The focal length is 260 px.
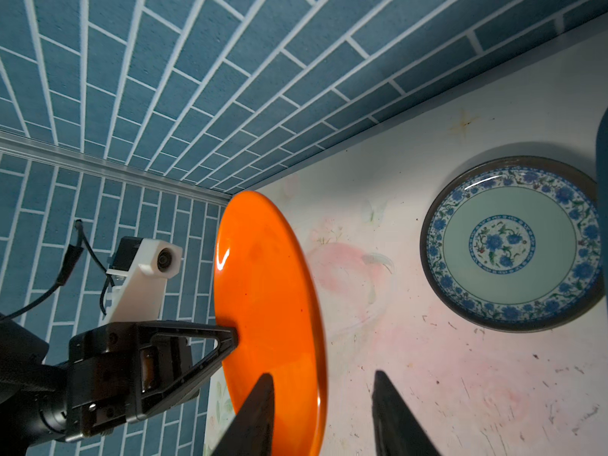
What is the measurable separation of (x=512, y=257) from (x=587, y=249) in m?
0.05

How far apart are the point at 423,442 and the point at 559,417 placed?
0.24 meters

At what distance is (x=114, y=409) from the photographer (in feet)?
0.56

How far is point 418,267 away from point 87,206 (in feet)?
2.40

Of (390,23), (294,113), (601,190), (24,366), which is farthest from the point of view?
(294,113)

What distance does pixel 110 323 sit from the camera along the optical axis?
17.4 centimetres

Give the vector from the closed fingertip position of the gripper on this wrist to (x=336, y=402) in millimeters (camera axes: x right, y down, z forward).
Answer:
(44, 183, 269)

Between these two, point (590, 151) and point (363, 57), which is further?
point (363, 57)

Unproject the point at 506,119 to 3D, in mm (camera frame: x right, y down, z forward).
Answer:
(208, -104, 255)

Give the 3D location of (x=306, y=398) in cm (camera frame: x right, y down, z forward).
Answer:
(0.1, 8.1, 12.7)

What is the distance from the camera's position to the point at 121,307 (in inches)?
8.26

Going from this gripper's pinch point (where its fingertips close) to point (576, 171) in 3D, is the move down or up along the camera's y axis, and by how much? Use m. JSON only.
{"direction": "up", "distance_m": 0.098}

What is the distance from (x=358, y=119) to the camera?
16.05 inches

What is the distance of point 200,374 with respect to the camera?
0.604 ft

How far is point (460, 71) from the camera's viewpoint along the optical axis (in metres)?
0.30

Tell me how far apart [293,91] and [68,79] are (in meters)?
0.31

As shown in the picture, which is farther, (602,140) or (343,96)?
(343,96)

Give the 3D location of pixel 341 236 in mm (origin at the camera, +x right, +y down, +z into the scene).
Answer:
(61, 14, 405)

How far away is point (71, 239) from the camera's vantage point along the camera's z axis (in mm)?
610

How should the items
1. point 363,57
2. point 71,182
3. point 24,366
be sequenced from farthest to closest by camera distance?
point 71,182 → point 363,57 → point 24,366

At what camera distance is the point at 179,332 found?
190 mm

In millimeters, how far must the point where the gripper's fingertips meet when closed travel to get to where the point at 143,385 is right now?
146

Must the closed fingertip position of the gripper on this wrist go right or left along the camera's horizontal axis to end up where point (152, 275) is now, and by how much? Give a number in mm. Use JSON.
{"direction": "left", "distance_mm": 133}

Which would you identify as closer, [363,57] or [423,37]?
[423,37]

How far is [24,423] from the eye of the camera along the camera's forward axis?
0.617ft

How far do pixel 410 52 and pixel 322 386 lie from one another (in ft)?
1.06

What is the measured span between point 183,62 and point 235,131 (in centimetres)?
14.8
